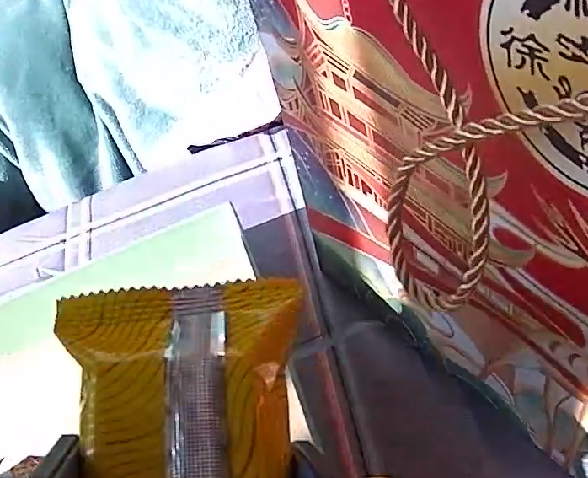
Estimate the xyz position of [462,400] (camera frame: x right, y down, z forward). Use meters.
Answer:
(0.082, 0.073, 0.280)

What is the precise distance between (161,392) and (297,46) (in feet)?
0.55

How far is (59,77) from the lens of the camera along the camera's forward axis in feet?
1.75

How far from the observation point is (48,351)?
0.36 meters

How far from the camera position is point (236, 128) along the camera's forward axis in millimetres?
462

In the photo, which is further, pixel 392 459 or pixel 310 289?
pixel 310 289

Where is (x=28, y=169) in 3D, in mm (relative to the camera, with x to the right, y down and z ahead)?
(-261, -73, 577)

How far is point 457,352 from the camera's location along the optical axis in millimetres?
278

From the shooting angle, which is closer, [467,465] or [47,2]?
[467,465]

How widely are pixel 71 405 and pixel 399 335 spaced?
0.19 m

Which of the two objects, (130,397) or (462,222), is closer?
(130,397)

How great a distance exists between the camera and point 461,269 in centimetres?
24.0

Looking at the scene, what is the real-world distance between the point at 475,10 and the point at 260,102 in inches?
10.88

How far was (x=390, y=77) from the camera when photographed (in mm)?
207

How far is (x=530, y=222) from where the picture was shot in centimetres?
19.0

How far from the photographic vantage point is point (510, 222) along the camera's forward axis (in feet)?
0.65

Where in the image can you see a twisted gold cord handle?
[522, 122]

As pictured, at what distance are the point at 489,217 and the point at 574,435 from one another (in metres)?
0.10
